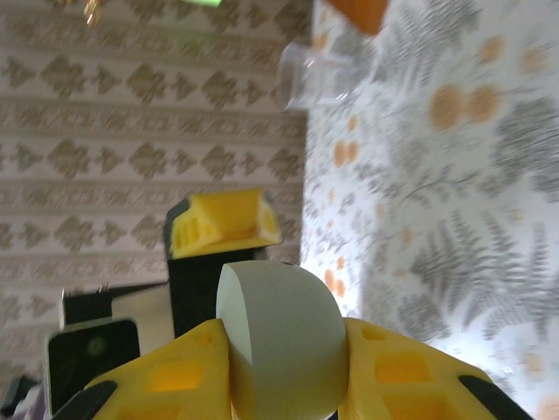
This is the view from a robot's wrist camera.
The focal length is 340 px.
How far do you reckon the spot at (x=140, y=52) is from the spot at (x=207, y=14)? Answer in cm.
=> It's about 14.3 centimeters.
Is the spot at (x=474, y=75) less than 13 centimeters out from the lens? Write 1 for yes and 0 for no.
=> 0
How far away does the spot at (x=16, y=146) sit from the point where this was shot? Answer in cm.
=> Depth: 58.9 centimeters.
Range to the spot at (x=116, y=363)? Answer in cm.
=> Depth: 16.9 centimeters.
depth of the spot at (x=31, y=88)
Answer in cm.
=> I'd say 58.0 centimeters.
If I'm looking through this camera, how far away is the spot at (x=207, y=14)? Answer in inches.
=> The camera is 24.9 inches from the spot at (x=207, y=14).
